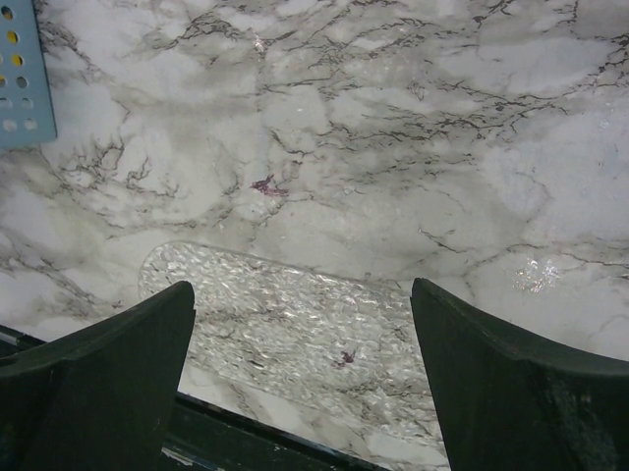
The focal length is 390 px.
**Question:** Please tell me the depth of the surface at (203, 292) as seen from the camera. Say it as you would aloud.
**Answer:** thirty-one centimetres

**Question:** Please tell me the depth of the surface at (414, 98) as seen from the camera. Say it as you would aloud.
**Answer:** twenty-one centimetres

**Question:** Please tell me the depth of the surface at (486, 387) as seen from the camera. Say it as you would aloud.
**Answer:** eight centimetres

